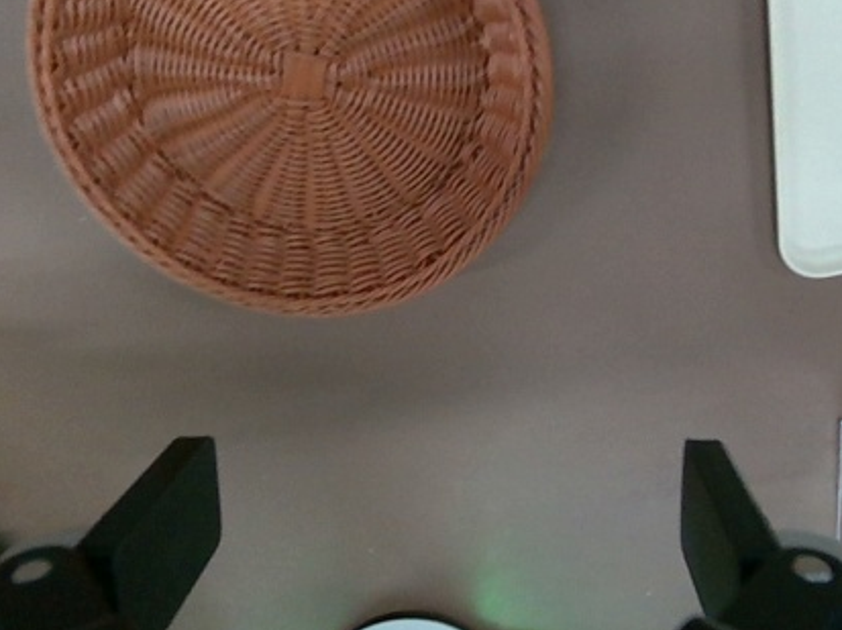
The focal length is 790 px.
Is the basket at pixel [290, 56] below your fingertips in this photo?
No.

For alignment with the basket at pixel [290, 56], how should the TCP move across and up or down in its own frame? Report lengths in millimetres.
123 millimetres left / 85 millimetres up.

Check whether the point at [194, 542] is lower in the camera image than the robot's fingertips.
Yes.

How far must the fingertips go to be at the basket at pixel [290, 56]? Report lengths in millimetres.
Approximately 369 millimetres.

